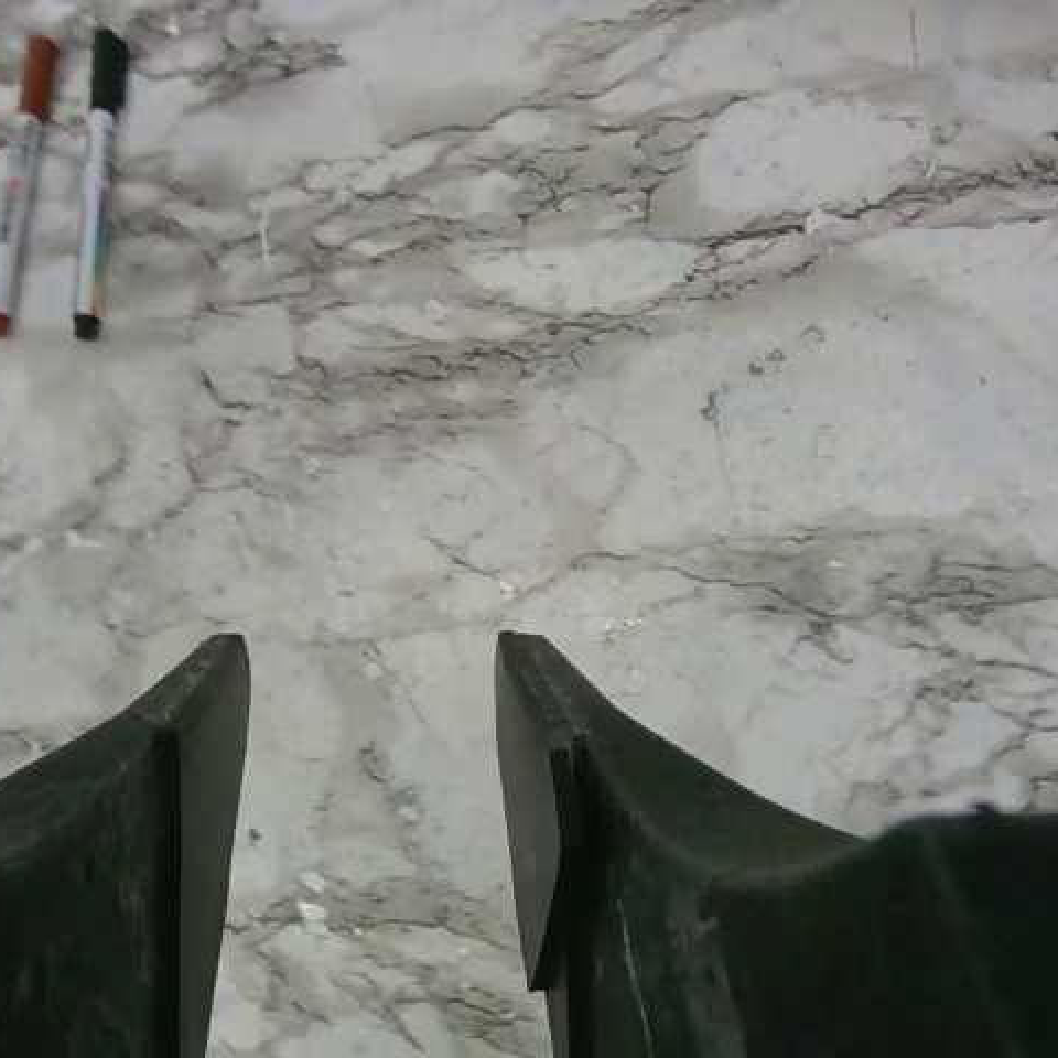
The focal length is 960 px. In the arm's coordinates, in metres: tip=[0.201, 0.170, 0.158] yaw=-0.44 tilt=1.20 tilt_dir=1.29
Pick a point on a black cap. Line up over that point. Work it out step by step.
Black cap: at (111, 49)
Going straight down, the gripper lands at: (575, 729)
Offset right in the image ≈ -0.180 m
Offset up in the image ≈ 0.289 m
Image right, in the arm's axes = (cos(yaw), sin(yaw)) = (cos(-0.44), sin(-0.44)) = (0.905, -0.426)
Image up, in the arm's axes = (-sin(yaw), cos(yaw)) = (0.426, 0.905)
Move = offset right · image right + offset up · image up = -0.180 · (0.905, -0.426) + 0.289 · (0.426, 0.905) = (-0.040, 0.338) m
New position = tip + move = (0.201, 0.170) + (-0.040, 0.338) = (0.161, 0.508) m
Length of the move = √((-0.040)² + 0.338²) = 0.340 m
Lined up before moving (within 0.02 m)? 0.340 ≥ 0.02, so no
